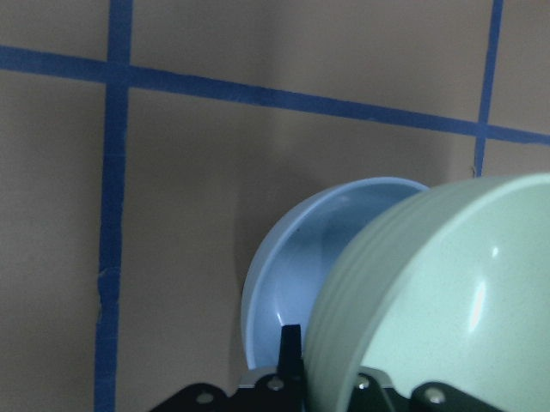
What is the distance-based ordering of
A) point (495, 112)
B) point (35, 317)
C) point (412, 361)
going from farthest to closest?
point (495, 112), point (35, 317), point (412, 361)

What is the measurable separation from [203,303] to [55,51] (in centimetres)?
14.0

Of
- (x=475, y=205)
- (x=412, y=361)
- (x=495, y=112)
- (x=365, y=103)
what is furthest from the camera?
(x=495, y=112)

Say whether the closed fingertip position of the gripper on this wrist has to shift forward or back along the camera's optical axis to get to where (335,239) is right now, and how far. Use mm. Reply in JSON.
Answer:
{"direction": "forward", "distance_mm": 67}

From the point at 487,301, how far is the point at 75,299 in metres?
0.184

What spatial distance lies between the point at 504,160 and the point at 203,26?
236 mm

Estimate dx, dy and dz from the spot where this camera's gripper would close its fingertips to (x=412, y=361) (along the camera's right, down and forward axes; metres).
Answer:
(0.042, 0.004, -0.001)

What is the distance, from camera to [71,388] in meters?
0.196

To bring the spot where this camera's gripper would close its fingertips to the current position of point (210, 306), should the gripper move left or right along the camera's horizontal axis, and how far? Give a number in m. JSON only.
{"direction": "left", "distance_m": 0.049}

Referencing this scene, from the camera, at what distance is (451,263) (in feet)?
0.496

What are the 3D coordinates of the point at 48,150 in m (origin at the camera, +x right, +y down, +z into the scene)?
(-0.103, -0.026, 0.178)

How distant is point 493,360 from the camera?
0.541 ft

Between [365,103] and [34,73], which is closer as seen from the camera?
[34,73]

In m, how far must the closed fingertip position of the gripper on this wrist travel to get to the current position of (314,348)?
0.040

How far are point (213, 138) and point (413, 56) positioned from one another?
140mm

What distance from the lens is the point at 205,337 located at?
21.9cm

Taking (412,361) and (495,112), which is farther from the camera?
(495,112)

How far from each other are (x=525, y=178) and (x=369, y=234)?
0.046 metres

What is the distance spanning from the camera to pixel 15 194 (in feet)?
0.575

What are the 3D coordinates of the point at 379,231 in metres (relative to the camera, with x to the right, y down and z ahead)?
(0.032, 0.007, 0.126)

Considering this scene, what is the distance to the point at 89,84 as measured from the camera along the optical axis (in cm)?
18.1

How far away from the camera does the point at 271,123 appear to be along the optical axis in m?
0.218

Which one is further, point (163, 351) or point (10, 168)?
point (163, 351)

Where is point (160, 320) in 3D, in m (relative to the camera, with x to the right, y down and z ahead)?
(-0.061, 0.059, 0.208)

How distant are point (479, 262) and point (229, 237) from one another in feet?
0.398

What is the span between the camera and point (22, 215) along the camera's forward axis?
17.8 centimetres

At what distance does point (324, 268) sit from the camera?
230 millimetres
